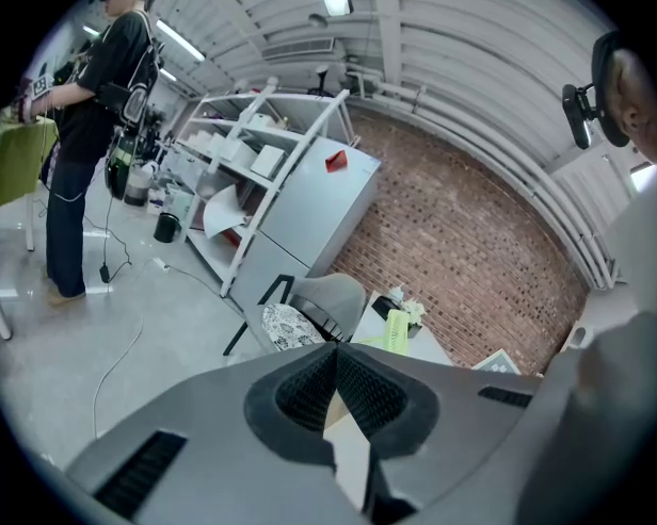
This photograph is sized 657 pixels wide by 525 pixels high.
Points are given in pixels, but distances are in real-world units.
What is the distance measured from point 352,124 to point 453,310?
7.830 feet

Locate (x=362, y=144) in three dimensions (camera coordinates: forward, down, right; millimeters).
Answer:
(1570, -1349, 372)

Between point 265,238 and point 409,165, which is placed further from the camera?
point 409,165

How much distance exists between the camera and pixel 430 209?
54.47 inches

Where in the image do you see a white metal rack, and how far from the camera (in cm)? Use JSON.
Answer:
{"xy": [246, 153], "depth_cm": 129.9}

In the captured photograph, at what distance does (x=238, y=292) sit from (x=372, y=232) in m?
1.357

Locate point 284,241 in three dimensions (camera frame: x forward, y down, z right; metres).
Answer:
(1.128, -0.153, -0.317)

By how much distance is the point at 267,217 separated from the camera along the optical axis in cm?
116.7

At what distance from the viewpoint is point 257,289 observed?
1.203 meters

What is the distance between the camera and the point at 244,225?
1241 mm

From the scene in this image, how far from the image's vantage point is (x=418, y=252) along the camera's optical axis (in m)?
1.423

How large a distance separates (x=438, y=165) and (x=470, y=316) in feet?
5.277

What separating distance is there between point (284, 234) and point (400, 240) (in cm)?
107.4

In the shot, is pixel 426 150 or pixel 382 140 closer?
pixel 426 150

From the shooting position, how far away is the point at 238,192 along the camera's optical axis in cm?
194.4

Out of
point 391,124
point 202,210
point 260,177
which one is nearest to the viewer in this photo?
point 260,177

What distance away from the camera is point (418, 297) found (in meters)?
1.417

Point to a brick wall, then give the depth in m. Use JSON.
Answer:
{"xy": [460, 260], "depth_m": 1.297}

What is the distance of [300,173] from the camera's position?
108.7 centimetres

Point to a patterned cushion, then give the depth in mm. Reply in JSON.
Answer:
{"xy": [293, 322], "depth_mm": 830}
